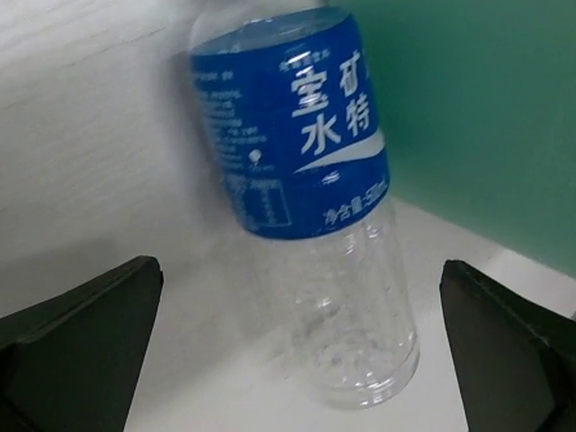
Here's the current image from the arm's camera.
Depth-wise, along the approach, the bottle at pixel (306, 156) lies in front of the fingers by 0.038 m.
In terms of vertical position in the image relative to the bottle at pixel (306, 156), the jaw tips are further down.
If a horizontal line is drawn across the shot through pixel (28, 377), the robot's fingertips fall above it.
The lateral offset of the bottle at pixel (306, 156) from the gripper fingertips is 0.002 m right.
